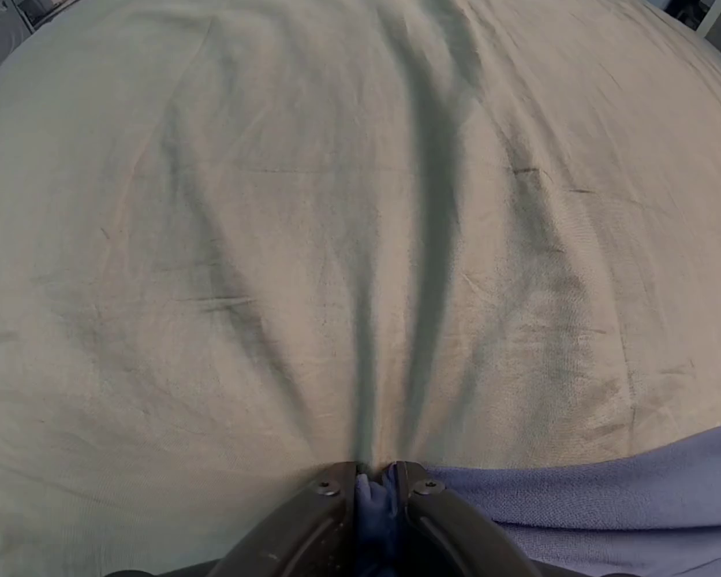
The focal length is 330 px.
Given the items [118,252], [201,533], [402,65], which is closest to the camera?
[201,533]

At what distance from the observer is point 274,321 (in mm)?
109

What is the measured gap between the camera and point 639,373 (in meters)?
0.110

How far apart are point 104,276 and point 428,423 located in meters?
0.140

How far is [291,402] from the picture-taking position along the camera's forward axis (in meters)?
0.105

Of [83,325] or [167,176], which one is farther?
[167,176]

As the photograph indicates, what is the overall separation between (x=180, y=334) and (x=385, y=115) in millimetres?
120

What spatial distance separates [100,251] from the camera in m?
0.113

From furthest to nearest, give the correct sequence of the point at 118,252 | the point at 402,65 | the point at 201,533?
1. the point at 402,65
2. the point at 118,252
3. the point at 201,533

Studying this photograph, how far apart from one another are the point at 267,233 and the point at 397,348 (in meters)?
0.062

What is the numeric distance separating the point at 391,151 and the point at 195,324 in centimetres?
10.0

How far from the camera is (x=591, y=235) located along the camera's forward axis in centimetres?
12.3

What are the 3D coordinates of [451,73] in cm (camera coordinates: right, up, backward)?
(4.4, 11.0, -14.0)

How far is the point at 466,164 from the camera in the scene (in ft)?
0.400

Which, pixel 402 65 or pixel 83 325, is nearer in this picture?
pixel 83 325

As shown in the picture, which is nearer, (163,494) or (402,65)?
(163,494)

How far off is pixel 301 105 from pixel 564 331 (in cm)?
15.0

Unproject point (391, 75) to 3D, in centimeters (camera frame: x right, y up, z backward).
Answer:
(1.4, 10.7, -14.3)

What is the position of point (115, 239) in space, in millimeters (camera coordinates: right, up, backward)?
(-104, 23, -115)

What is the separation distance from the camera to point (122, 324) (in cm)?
10.5

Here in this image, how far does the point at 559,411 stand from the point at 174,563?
167mm

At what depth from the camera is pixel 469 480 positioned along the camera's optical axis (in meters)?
0.098

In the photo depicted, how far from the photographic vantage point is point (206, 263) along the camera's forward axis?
0.112 meters
